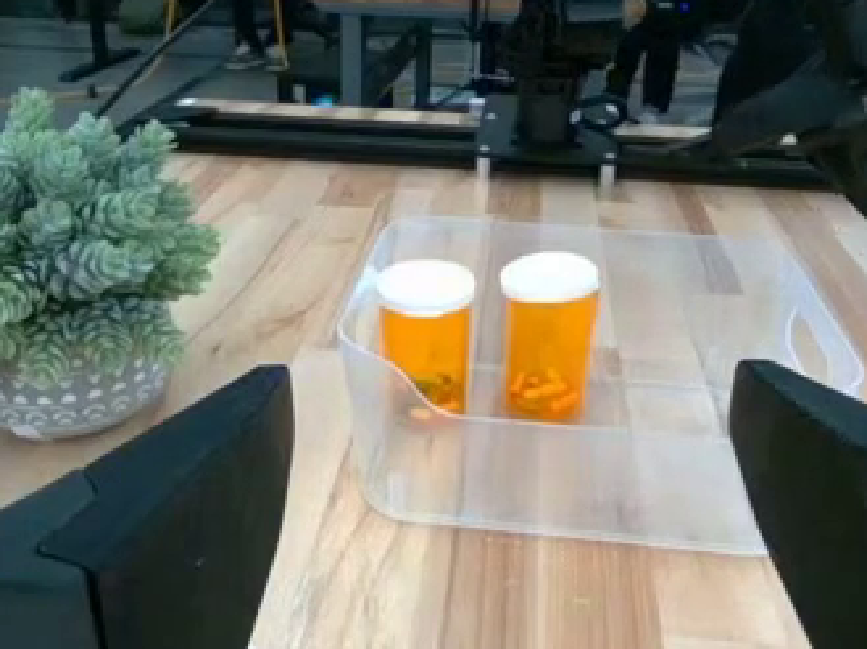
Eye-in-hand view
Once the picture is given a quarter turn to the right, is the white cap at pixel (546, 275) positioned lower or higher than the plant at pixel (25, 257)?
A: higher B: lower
B
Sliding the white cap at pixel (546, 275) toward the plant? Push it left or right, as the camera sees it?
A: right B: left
B
